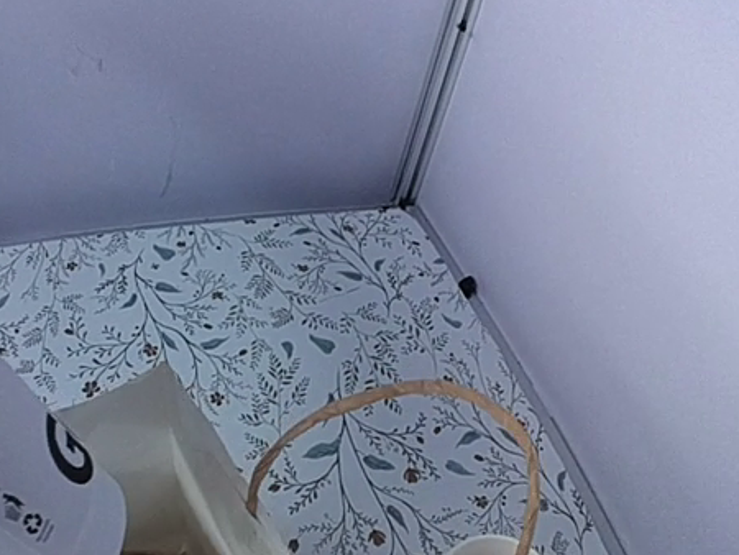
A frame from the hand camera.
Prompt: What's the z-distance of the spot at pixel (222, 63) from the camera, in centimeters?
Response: Roughly 61.8 centimeters from the viewpoint.

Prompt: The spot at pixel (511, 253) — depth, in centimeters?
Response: The camera is 67.2 centimeters from the spot at pixel (511, 253).

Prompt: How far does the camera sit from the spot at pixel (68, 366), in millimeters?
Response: Around 498 millimeters.

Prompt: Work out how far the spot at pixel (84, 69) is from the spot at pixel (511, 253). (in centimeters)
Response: ~54.9 centimeters

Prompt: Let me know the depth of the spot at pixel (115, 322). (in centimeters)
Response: Estimated at 55.3 centimeters.

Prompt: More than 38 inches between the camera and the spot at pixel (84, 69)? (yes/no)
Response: no

